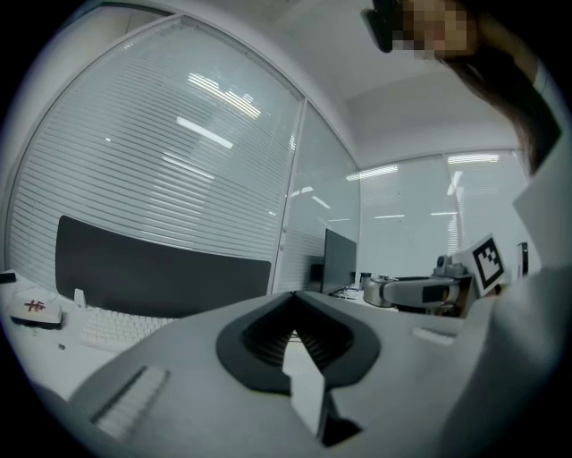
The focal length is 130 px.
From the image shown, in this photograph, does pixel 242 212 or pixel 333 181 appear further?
pixel 333 181

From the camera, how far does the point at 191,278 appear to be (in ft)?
1.173

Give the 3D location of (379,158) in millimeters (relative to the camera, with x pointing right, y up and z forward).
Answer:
(1186, 906, 1444)

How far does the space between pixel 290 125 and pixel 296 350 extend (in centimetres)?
114.6

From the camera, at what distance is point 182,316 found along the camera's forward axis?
32.0cm

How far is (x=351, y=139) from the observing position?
1.587 m

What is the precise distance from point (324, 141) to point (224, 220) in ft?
3.702

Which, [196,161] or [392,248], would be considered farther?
[392,248]

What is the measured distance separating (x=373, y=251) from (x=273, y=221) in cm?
131.0

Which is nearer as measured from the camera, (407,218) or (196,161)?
(196,161)

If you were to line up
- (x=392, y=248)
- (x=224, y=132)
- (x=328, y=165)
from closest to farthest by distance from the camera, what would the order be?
(x=224, y=132)
(x=328, y=165)
(x=392, y=248)

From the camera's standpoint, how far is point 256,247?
1.928ft

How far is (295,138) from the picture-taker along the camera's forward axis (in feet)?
2.622

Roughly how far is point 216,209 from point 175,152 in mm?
263

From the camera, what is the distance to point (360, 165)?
1.633 metres

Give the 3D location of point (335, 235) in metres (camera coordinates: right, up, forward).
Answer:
(0.285, -0.046, 0.786)

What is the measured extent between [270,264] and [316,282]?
401 mm

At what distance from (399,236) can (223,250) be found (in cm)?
162.0

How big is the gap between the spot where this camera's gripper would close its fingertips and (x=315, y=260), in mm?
833

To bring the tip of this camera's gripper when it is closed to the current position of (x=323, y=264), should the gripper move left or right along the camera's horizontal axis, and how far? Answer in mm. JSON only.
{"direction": "right", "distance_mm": 177}

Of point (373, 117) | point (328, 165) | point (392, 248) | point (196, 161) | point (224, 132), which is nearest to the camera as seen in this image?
point (196, 161)

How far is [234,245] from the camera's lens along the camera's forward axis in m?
0.515

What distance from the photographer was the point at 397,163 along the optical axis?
133.3cm

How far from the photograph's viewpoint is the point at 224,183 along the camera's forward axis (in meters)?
0.492

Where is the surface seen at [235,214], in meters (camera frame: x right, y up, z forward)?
(-0.216, 0.056, 0.524)

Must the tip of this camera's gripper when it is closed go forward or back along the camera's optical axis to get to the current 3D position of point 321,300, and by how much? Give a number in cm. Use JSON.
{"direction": "back", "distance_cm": 2.3}

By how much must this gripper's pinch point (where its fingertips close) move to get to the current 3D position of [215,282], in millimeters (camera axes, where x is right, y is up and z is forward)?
(-258, -134, 302)
